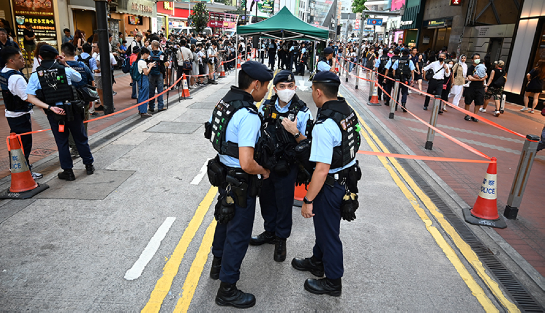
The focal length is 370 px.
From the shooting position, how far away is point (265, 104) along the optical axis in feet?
14.3

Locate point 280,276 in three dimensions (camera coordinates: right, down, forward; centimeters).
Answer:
(9, 122, 376)

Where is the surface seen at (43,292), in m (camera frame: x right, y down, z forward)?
(-2.09, 1.25, 3.39)

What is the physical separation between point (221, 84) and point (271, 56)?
20.4 feet

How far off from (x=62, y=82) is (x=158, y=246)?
10.7ft

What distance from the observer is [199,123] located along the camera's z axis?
10.2 meters

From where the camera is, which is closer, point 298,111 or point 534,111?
point 298,111

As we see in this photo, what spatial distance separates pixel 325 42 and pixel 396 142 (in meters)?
14.6

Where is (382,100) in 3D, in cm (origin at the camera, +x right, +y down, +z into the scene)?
(463, -237, 1559)

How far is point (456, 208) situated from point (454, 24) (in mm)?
22479

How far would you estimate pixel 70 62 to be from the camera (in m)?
7.45

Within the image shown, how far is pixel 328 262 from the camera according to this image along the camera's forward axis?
3.38 m

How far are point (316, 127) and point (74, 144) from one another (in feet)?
20.0

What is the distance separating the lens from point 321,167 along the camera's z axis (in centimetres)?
303

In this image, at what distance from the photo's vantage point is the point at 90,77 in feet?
26.7

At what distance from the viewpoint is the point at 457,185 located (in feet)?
21.4

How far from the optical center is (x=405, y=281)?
3744 mm

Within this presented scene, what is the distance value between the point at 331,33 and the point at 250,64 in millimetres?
29788

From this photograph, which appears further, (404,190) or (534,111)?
(534,111)

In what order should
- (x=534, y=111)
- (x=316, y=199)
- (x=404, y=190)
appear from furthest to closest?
1. (x=534, y=111)
2. (x=404, y=190)
3. (x=316, y=199)

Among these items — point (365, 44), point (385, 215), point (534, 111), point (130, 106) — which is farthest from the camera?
point (365, 44)

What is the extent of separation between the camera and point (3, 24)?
1241cm

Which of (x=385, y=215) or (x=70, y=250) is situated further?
(x=385, y=215)
